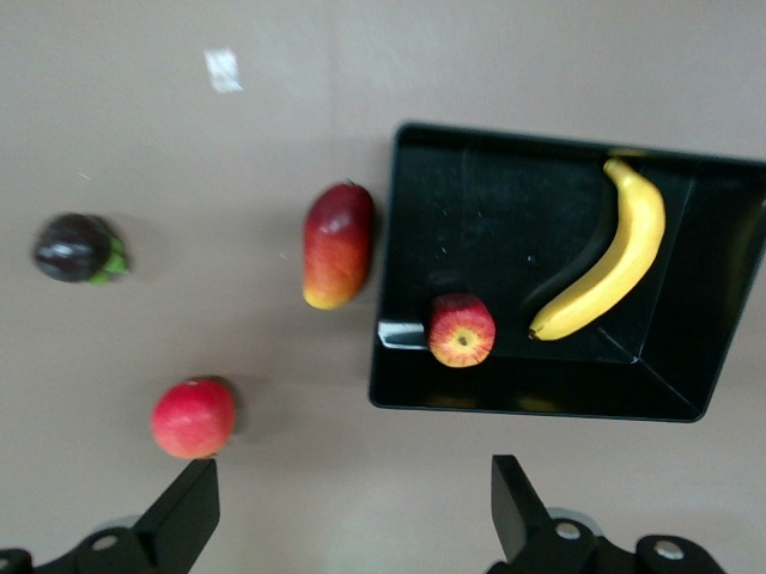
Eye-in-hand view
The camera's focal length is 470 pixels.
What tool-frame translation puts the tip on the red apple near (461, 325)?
I'd say 0.079 m right, 0.007 m up and 0.269 m forward.
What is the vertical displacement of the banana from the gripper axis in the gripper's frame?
I'd say 0.066 m up.
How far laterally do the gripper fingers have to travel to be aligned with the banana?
Looks like 0.240 m right.
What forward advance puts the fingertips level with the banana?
Around 0.287 m to go.
